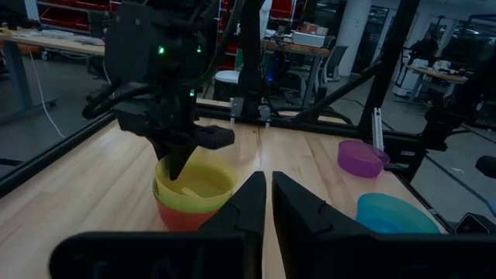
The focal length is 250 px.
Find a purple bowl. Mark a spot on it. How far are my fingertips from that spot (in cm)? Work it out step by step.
Where the fingertips would meet: pixel (272, 185), depth ≈ 11.0 cm
Purple bowl: pixel (362, 160), depth ≈ 56.7 cm
Ahead = object depth - fingertip depth = 56.7 - 11.0 = 45.7 cm
Right of the fingertips ≈ 24.5 cm
Down from the fingertips ≈ 2.2 cm
Straight-line distance = √(ahead² + right² + down²) = √(45.7² + 24.5² + 2.2²) = 51.9 cm
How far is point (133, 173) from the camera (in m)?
0.456
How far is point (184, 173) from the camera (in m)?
0.382
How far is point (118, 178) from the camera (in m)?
0.435
